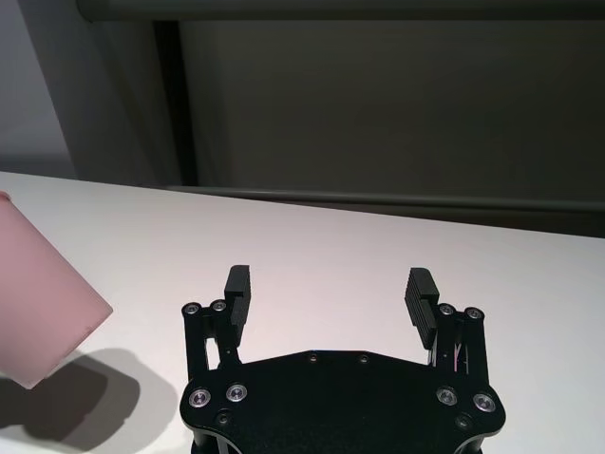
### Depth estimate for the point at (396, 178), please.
About 92.7 centimeters

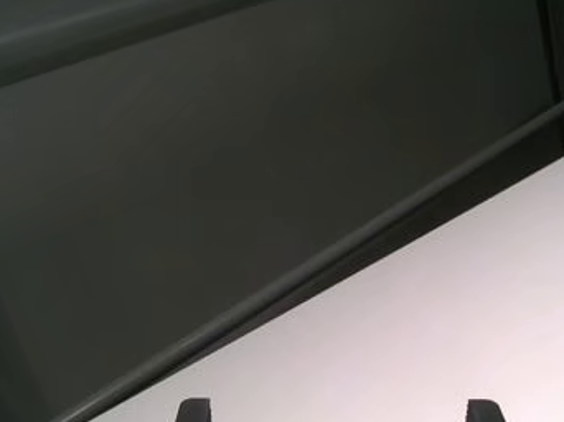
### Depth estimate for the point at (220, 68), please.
About 92.4 centimeters

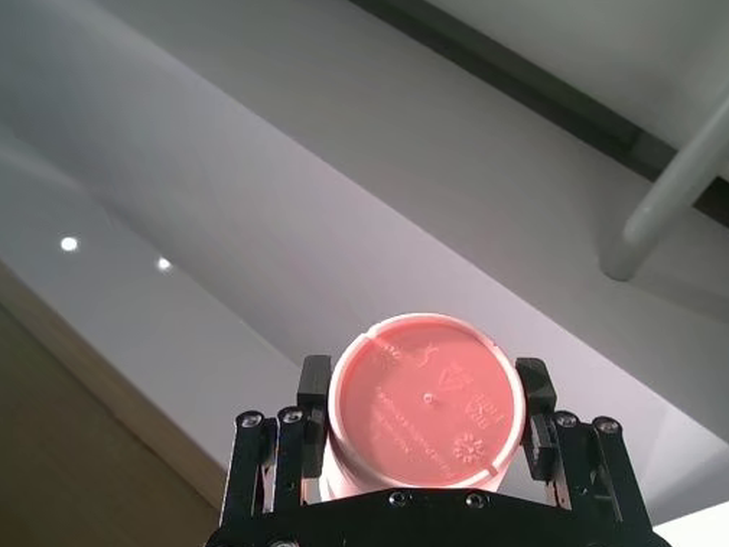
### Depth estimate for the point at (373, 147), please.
About 79.2 centimeters

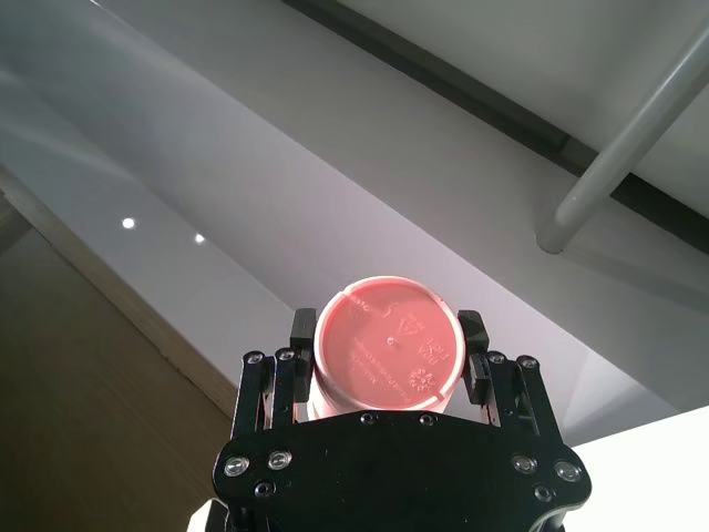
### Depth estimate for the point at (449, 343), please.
About 16.2 centimeters

